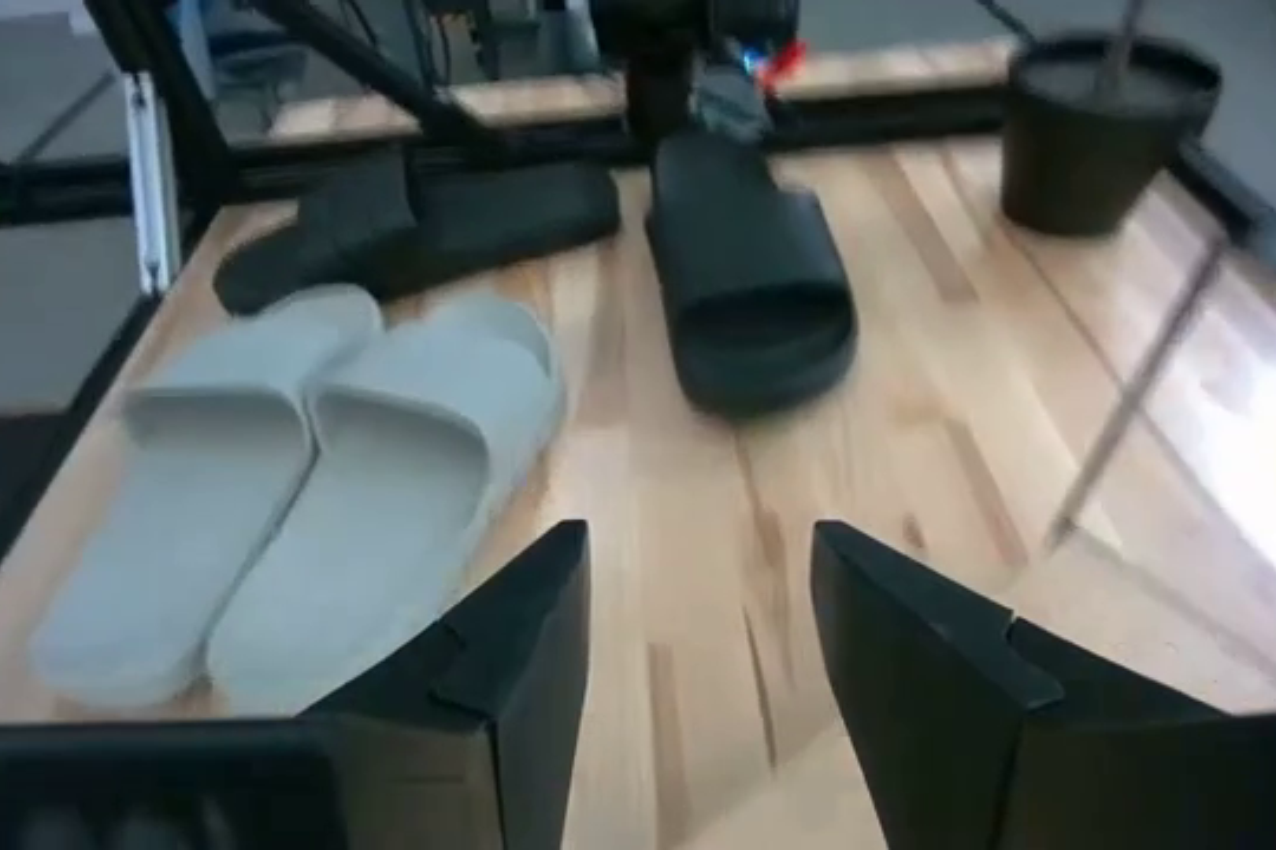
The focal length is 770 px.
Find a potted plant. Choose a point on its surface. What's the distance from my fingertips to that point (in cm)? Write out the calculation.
Where the fingertips would meet: at (719, 550), depth ≈ 10.9 cm
Potted plant: at (1111, 131), depth ≈ 43.6 cm
Ahead = object depth - fingertip depth = 43.6 - 10.9 = 32.7 cm
Right of the fingertips ≈ 25.7 cm
Down from the fingertips ≈ -18.3 cm
Total distance = √(ahead² + right² + down²) = √(32.7² + 25.7² + (-18.3)²) = 45.4 cm
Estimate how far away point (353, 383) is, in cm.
36.1
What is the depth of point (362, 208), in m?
0.486
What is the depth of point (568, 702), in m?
0.089
